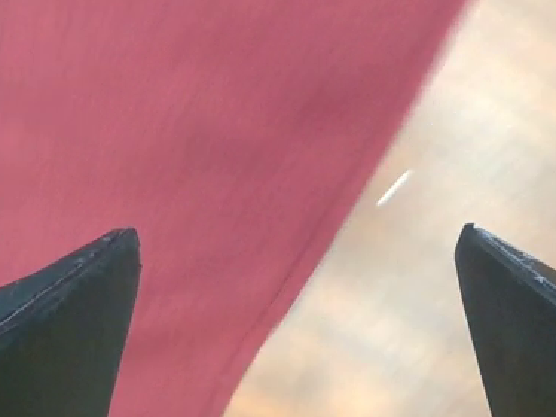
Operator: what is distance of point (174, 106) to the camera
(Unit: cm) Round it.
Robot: 28
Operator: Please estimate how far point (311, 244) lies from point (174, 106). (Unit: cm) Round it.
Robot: 9
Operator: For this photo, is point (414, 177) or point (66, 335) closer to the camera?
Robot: point (66, 335)
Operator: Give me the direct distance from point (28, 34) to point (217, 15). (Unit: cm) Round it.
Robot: 9
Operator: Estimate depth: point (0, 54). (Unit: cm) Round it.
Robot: 29
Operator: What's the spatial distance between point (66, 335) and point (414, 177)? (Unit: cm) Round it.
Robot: 20
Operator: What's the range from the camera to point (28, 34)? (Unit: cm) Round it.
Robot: 28
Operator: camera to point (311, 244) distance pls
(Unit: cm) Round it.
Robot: 29
